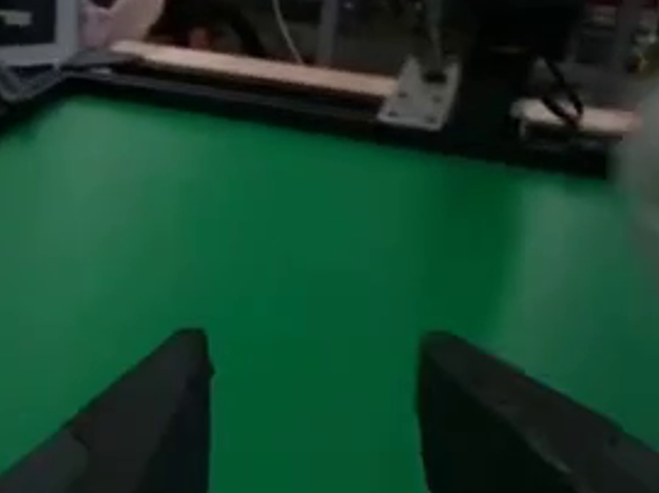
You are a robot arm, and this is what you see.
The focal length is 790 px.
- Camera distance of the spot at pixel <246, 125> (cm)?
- Maybe 66.8 centimeters.
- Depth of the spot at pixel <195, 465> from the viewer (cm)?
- Approximately 8.9 centimeters.
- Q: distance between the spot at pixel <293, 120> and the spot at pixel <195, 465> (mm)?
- About 596 millimeters.
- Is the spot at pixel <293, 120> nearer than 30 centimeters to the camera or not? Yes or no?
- No
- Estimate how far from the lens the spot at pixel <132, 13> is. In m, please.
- The spot at pixel <132, 13> sits about 1.917 meters away.
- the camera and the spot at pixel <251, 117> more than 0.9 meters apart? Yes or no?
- No
